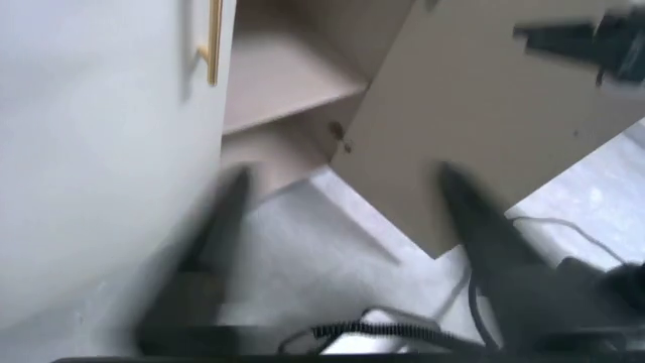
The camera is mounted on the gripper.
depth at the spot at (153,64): 13.1 inches
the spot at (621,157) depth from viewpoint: 72.3 inches
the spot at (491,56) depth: 22.6 inches
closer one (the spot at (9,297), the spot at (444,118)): the spot at (9,297)
